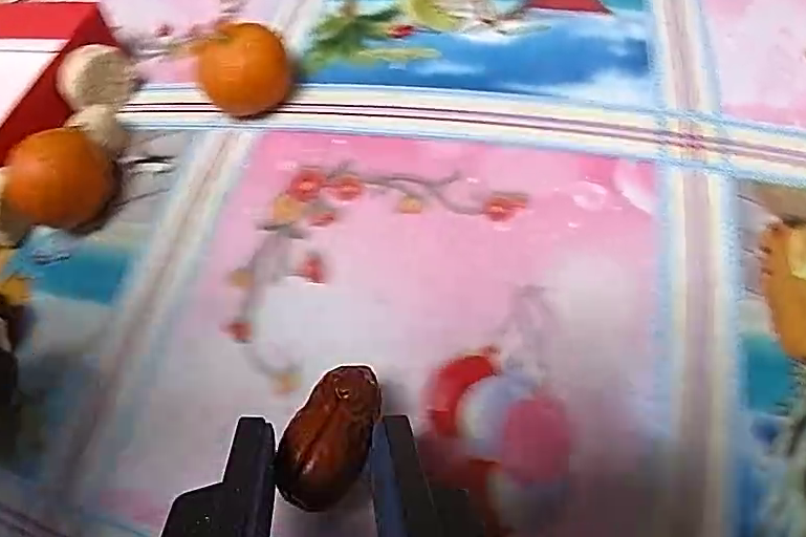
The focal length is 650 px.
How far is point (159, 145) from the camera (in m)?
0.215
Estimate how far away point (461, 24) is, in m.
0.215
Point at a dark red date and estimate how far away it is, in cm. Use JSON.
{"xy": [328, 436], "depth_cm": 12.5}
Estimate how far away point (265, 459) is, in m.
0.109
